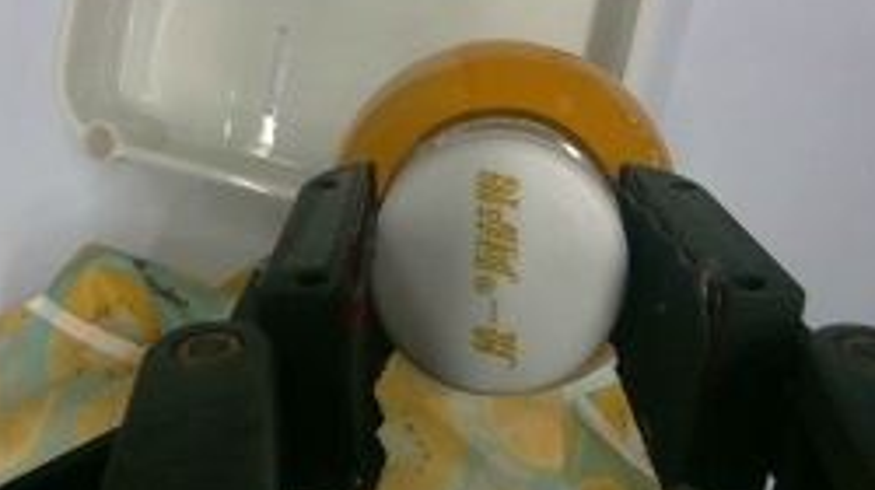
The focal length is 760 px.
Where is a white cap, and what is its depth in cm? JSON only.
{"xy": [502, 246], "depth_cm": 9.1}
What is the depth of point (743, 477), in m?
0.079
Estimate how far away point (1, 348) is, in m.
0.271
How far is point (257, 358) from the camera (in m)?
0.072
